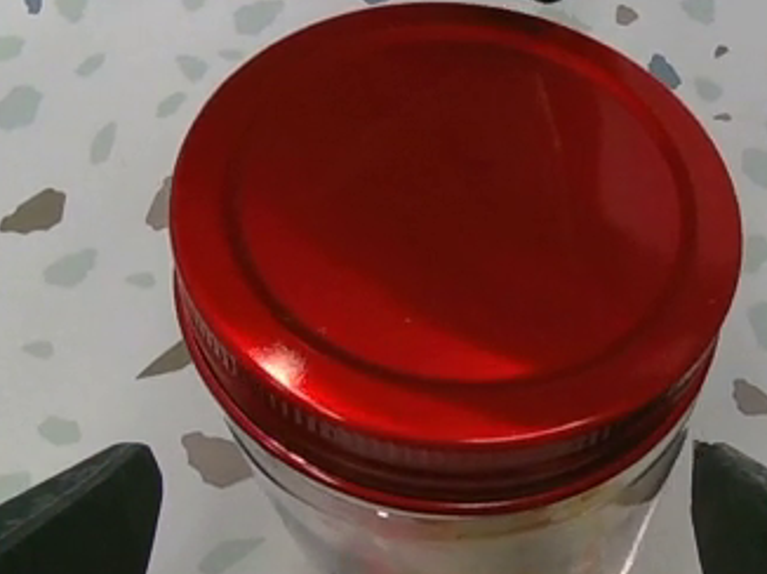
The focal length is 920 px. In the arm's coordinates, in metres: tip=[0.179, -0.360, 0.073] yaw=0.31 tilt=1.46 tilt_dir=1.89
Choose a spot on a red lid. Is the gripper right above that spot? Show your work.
Red lid: pixel (455, 231)
Spot straight below the gripper: (423, 467)
Error right in the image ≈ 0.009 m
Error up in the image ≈ 0.000 m
Image right, in the arm's axes = (cos(yaw), sin(yaw)) = (cos(0.31), sin(0.31)) = (0.952, 0.305)
Image up, in the arm's axes = (-sin(yaw), cos(yaw)) = (-0.305, 0.952)
Move = error right × image right + error up × image up = 0.009 × (0.952, 0.305) + 0.000 × (-0.305, 0.952) = (0.009, 0.003) m
Goal = tip + move = (0.179, -0.360) + (0.009, 0.003) = (0.188, -0.357) m
Length of the move = √(0.009² + 0.003²) = 0.009 m
Lined up (within 0.02 m)? 0.009 < 0.02, so yes
